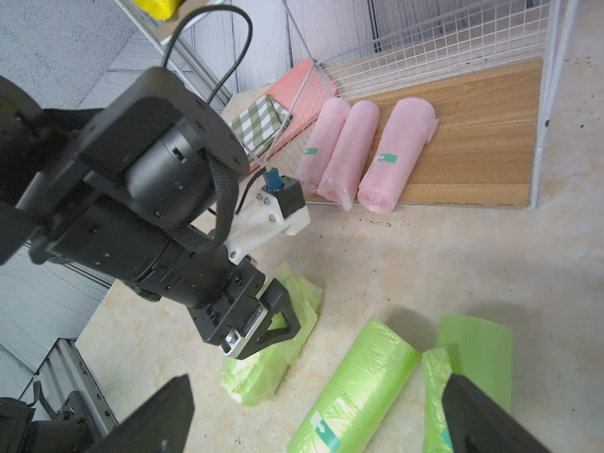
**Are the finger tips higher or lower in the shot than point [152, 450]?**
higher

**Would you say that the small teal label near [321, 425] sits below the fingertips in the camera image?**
yes

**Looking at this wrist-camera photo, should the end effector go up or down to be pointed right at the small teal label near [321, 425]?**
down

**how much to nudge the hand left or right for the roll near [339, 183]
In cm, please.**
2.0 to the right

